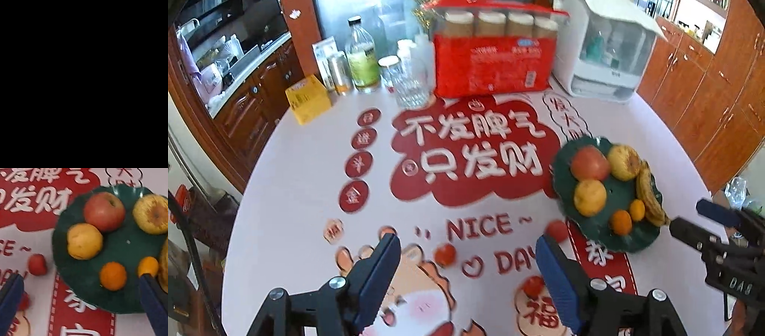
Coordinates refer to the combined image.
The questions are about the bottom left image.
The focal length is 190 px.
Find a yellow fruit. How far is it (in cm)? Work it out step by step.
Location: (85, 240)
Opposite edges: (67, 241), (103, 241)
Size in pixels = 103 - 67 = 36 px
Actual size ≈ 5.3 cm
Distance = focal length * actual size / size in pixels = 190 * 5.3 / 36 = 28.0 cm
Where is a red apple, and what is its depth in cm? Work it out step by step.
Location: (104, 211)
Opposite edges: (87, 201), (122, 222)
Size in pixels = sqrt((122 - 87)^2 + (222 - 201)^2) = 41 px
Actual size ≈ 6.6 cm
Distance = focal length * actual size / size in pixels = 190 * 6.6 / 41 = 30.6 cm
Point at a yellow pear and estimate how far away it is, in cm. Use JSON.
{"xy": [154, 213], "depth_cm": 28.0}
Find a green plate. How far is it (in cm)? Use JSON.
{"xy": [129, 247], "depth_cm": 30.0}
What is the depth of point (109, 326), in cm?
23.7
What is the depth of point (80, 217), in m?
0.332
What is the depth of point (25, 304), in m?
0.250
